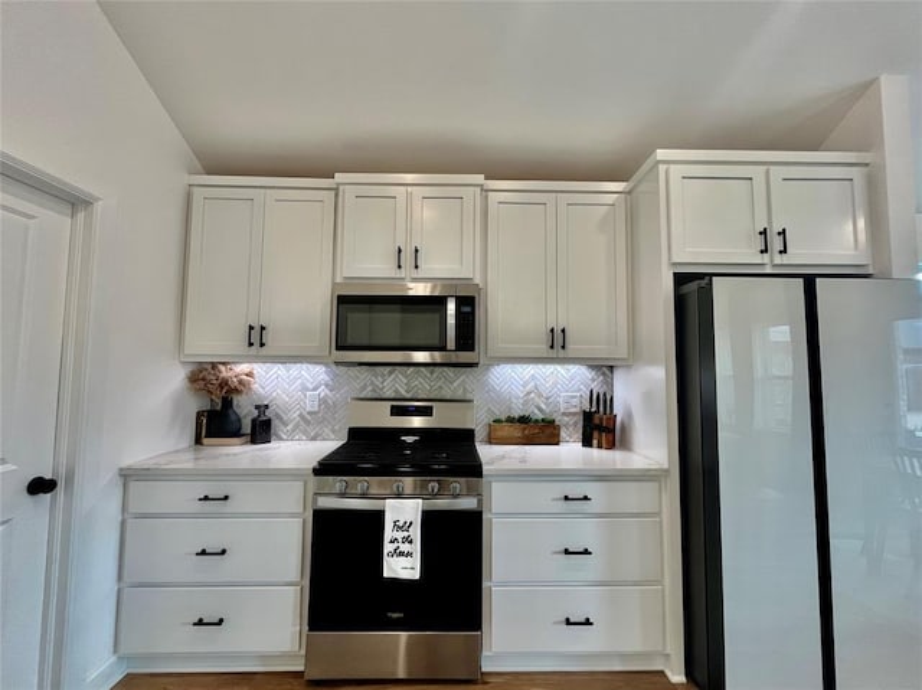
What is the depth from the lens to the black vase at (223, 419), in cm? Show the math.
Edges: (224, 396), (224, 438)
Actual span across the line of sight ≈ 23.4 cm
Span in the image = 438 - 396 = 42 px
Focal length ≈ 450 px
Depth = focal length · actual span / span in the image = 450 · 23.4 / 42 = 250.7 cm
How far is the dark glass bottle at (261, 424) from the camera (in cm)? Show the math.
Edges: (262, 403), (260, 444)
Actual span across the line of sight ≈ 23.6 cm
Span in the image = √((262 - 260)² + (444 - 403)²) = 41 px
Depth = focal length · actual span / span in the image = 450 · 23.6 / 41 = 259.0 cm
